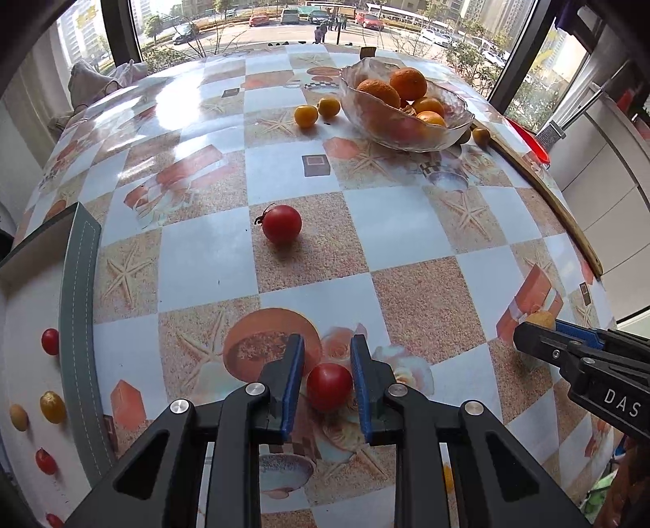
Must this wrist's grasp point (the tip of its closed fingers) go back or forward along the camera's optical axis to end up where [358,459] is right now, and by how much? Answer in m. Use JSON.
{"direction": "back", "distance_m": 0.024}

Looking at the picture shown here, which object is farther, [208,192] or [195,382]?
[208,192]

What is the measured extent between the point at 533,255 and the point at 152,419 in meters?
0.31

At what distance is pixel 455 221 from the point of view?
172mm

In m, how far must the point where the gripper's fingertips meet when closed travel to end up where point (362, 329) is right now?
0.02

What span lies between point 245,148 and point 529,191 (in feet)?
0.99

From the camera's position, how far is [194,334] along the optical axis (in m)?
0.12

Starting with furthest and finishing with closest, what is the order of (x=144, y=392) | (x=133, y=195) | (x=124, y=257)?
(x=133, y=195) > (x=124, y=257) > (x=144, y=392)

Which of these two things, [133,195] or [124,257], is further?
[133,195]

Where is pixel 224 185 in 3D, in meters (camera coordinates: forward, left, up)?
(0.165, 0.076, 0.068)

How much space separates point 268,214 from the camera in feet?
0.45

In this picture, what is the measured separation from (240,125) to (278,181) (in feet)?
0.30

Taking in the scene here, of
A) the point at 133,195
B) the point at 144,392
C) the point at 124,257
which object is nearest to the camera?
the point at 144,392

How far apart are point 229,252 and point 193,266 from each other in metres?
0.03

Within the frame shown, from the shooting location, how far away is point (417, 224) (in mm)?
166

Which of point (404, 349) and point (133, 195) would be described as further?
point (133, 195)

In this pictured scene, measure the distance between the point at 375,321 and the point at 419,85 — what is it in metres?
0.23

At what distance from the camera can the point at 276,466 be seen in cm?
10.2

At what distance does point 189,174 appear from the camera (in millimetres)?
167

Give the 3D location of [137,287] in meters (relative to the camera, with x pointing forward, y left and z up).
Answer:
(0.130, 0.125, -0.006)

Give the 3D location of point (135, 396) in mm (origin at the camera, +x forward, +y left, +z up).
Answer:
(105, 115, -71)

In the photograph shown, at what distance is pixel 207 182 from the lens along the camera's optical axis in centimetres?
16.5

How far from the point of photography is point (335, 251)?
152 millimetres

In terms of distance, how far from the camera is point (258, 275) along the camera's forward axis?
14.1 cm

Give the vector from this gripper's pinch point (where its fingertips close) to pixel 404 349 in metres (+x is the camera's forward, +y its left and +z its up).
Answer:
(0.002, -0.043, -0.006)

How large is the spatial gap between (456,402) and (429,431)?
0.282 feet

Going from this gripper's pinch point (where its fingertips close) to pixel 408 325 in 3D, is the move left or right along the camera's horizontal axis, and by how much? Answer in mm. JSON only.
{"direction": "right", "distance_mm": 47}
